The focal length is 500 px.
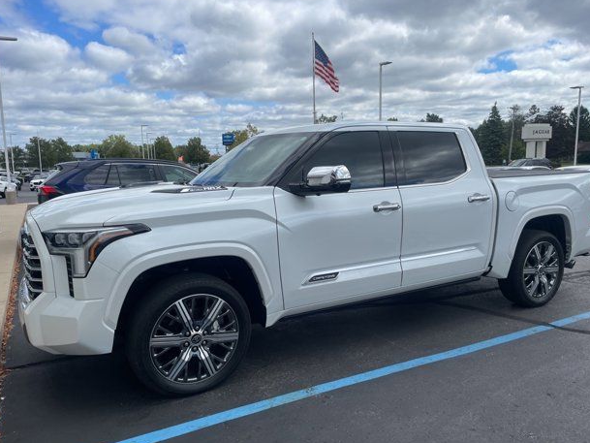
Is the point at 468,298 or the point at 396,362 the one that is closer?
the point at 396,362

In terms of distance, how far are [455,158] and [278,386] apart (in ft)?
9.07

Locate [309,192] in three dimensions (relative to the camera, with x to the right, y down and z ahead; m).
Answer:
(0.11, -0.22, 3.71)

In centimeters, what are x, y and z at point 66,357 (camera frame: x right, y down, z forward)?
(-197, 117, 432)

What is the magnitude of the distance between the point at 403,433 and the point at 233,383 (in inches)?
53.1

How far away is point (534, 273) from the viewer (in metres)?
5.34

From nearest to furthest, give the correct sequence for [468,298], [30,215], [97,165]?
[30,215], [468,298], [97,165]

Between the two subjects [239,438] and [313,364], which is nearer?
[239,438]

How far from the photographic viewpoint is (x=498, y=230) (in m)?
4.92

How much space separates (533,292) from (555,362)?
148 cm

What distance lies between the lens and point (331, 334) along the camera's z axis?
4761mm

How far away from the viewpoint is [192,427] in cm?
315

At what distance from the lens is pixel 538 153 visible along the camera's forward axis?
210ft

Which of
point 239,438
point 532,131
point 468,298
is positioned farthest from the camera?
point 532,131

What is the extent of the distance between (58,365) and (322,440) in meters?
2.44

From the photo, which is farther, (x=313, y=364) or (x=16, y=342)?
(x=16, y=342)

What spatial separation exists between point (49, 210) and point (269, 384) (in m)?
1.99

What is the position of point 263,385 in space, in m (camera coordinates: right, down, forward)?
(-0.24, 1.22, 3.72)

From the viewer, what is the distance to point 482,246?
484cm

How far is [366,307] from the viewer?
5620 mm

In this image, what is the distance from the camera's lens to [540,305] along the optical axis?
543 centimetres

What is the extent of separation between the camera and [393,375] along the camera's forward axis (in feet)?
12.5

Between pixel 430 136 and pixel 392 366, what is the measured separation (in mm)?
2197
